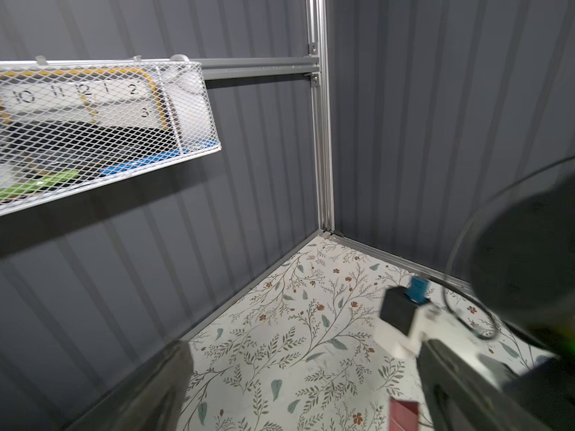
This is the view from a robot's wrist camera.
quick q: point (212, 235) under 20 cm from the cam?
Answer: no
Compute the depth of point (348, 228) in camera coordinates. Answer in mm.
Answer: 794 mm
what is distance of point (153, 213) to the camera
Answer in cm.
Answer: 44.1 cm
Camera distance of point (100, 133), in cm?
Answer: 28.0 cm
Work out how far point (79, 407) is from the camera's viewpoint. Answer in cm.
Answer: 43.1 cm
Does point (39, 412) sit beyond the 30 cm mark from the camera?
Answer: yes
